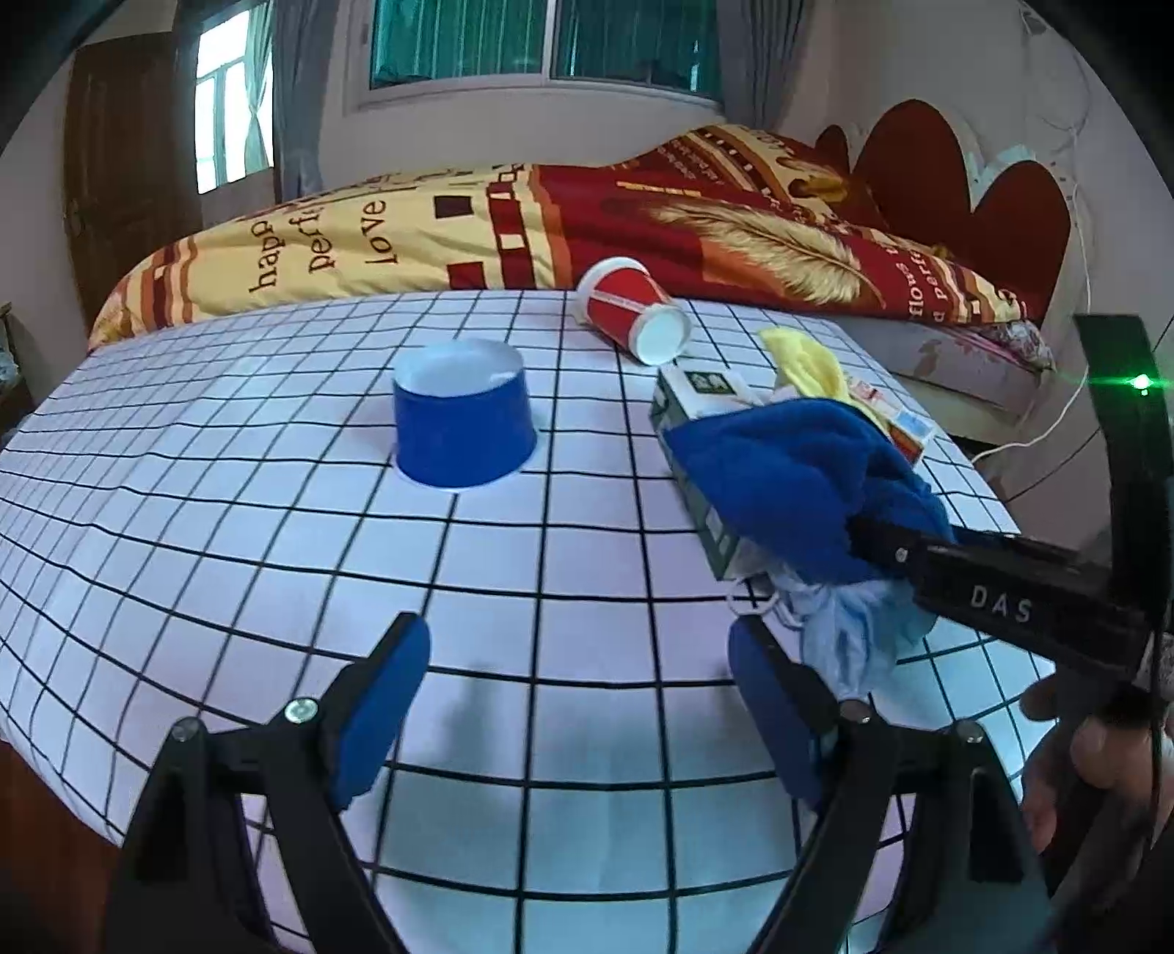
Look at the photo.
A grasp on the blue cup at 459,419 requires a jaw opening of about 7.1 cm.
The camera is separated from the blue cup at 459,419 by 20.1 cm.
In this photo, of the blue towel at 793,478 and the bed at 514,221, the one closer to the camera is the blue towel.
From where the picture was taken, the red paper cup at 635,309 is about 30.4 cm away.
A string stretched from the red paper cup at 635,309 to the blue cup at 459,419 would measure 17.4 cm.
